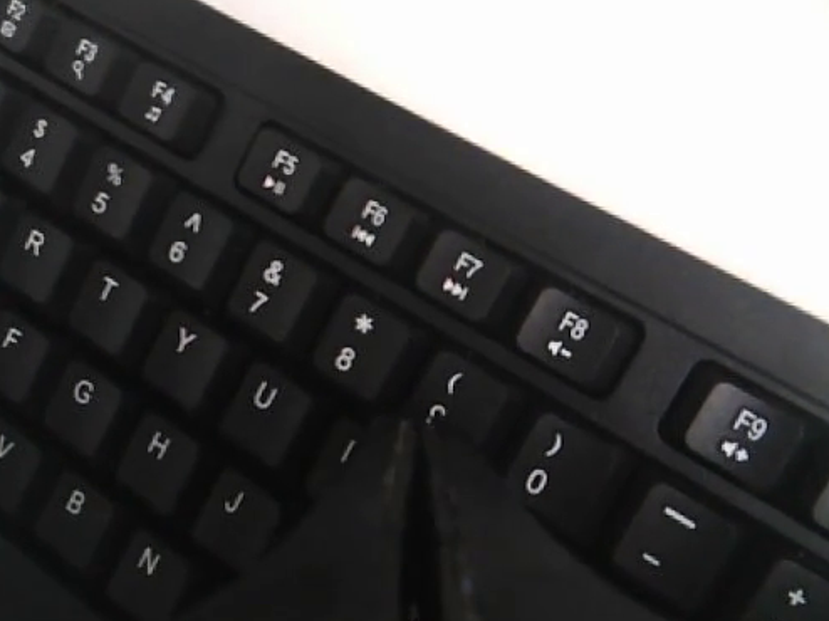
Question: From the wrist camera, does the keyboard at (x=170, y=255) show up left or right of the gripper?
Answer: left

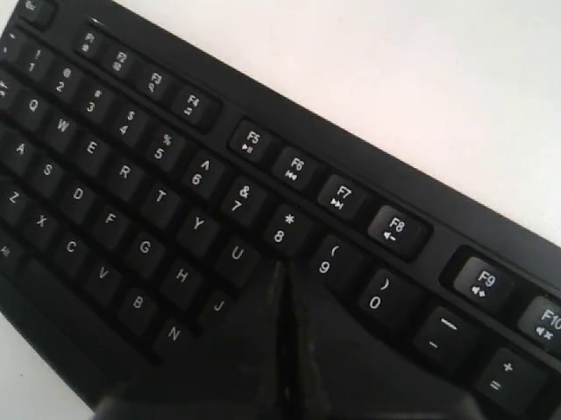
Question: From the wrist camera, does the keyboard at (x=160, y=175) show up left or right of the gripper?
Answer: left

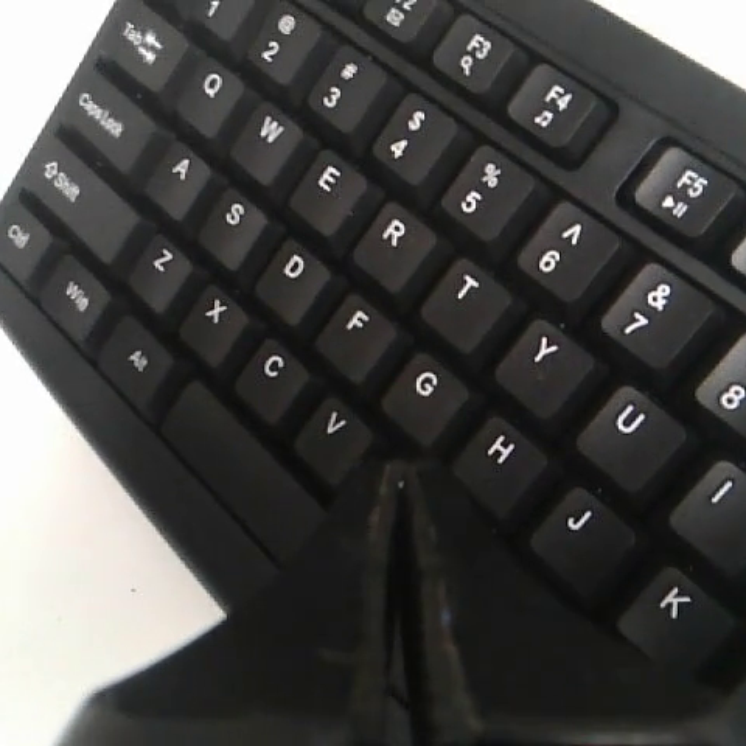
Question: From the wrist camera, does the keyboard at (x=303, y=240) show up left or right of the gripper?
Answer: left

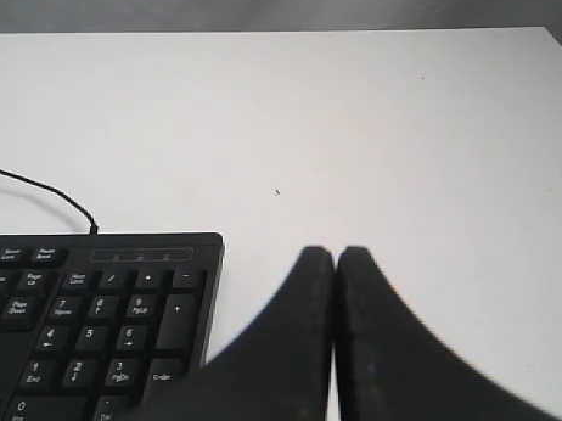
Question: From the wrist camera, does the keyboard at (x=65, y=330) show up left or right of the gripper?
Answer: left

